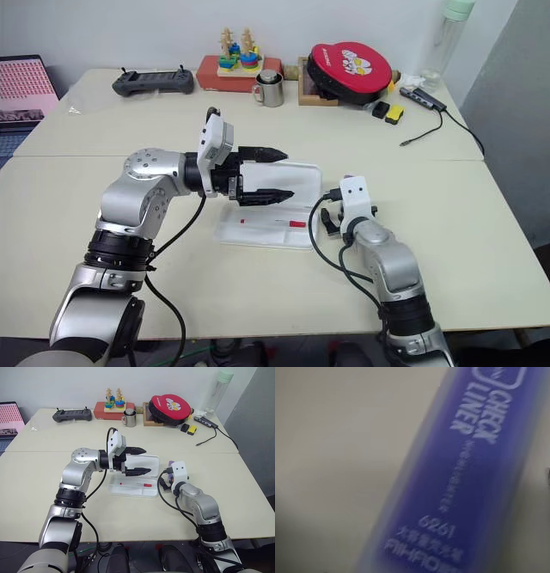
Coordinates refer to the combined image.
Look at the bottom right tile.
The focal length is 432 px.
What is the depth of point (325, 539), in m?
0.10
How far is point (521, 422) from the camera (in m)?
0.09
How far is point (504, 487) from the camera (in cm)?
8.8
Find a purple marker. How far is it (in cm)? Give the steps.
Position in the image: (474, 472)
Edge pixels: (422, 421), (526, 459)
Apparent size = √((526 - 422)² + (459 - 421)²) = 111 px
Physical size ≈ 2.4 cm
Depth = focal length × physical size / apparent size = 432 × 2.4 / 111 = 9.3 cm
